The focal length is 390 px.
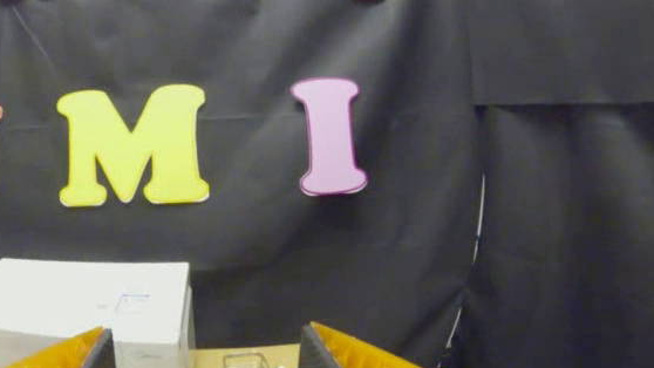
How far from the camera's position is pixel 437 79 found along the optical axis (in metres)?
0.959

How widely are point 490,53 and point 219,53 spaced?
72.5 cm

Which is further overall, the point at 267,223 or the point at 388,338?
the point at 388,338

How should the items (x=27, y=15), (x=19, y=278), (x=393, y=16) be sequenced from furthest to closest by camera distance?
(x=393, y=16) > (x=27, y=15) > (x=19, y=278)

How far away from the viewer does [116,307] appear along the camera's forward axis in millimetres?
462

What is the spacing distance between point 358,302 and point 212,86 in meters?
0.712

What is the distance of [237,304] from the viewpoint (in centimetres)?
86.5

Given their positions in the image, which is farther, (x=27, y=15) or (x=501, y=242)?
(x=501, y=242)

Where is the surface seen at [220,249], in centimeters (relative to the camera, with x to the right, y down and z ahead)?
(-24.3, 17.4, 84.2)

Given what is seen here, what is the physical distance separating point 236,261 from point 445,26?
3.026 ft

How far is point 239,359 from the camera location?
607 millimetres

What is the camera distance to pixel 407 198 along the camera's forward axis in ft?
3.119

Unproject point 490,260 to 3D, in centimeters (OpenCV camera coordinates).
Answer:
(47.7, 22.9, 96.6)

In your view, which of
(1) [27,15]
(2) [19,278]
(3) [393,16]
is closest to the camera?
(2) [19,278]

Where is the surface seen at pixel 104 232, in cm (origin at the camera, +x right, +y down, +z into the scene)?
(-50.7, 13.3, 75.3)

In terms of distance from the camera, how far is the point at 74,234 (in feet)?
2.388

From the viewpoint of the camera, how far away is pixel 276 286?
2.911 ft

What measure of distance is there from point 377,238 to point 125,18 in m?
0.872

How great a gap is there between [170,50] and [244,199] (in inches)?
17.13

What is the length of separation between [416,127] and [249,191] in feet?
1.527

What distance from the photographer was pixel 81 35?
2.250 feet

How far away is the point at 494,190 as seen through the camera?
0.960 m

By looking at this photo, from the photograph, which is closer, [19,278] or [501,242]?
[19,278]
